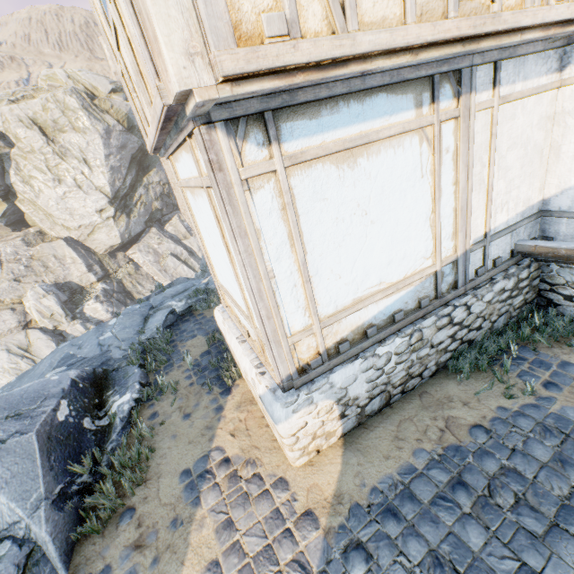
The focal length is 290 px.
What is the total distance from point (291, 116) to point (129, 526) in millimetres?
4909

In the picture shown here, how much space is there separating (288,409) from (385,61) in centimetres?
340

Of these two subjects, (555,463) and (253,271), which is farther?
(555,463)

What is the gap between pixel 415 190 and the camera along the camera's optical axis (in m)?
3.40

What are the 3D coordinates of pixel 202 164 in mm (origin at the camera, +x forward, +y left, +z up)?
(2727, 805, 1163)

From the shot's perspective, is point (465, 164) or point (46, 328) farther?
point (46, 328)

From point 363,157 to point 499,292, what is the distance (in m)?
3.28

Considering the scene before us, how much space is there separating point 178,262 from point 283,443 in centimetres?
2992

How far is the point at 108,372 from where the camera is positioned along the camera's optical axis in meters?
6.21

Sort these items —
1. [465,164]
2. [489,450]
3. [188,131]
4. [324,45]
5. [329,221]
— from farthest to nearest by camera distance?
[465,164], [489,450], [329,221], [188,131], [324,45]

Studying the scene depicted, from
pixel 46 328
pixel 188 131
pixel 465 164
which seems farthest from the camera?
pixel 46 328

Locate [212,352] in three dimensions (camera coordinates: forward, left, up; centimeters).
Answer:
(636, 166, -144)

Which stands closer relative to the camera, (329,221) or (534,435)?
(329,221)

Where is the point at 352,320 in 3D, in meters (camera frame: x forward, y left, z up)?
(3.59, -0.82, -0.42)

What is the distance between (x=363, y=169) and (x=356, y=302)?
1516 mm

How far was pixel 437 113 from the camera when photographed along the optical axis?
124 inches

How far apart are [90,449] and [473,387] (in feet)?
18.4

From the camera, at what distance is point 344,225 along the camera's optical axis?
10.2ft

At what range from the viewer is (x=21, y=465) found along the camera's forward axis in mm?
3494

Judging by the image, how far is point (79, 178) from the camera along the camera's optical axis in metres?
26.4

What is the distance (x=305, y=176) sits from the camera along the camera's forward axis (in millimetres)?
2744

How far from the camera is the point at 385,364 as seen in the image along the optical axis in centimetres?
378

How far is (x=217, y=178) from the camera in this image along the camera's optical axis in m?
2.40
